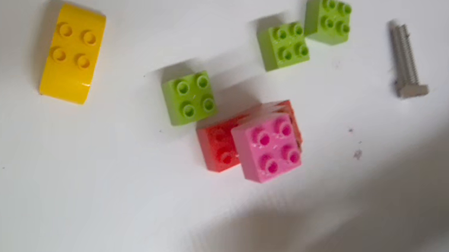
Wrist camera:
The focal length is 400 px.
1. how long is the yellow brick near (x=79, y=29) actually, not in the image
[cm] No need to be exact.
It's about 6 centimeters long.
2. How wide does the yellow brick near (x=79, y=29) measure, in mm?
Roughly 31 millimeters.
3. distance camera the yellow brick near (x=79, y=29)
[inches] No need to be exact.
Its depth is about 11 inches.
